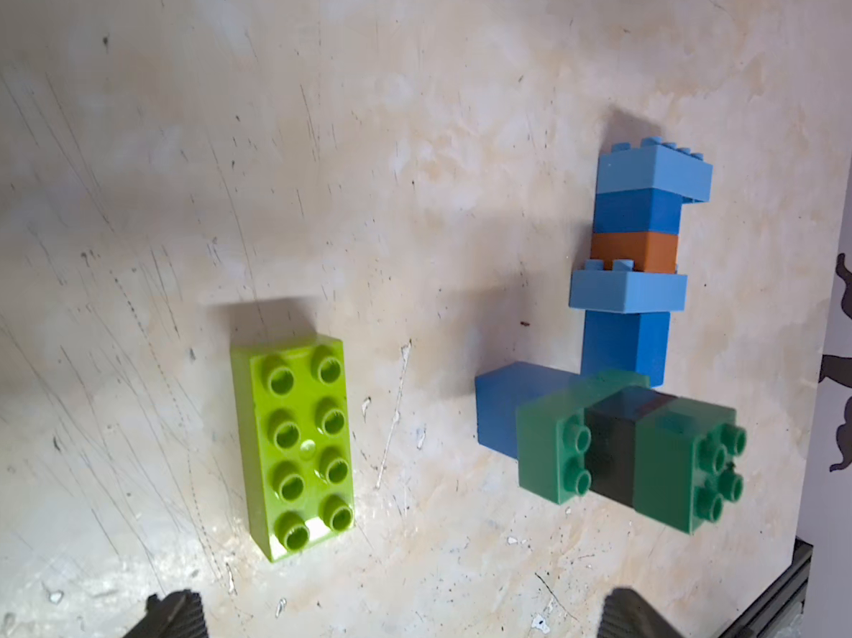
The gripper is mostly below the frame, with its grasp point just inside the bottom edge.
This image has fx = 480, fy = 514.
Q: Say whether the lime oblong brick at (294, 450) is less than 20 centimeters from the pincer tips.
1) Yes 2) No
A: 1) Yes
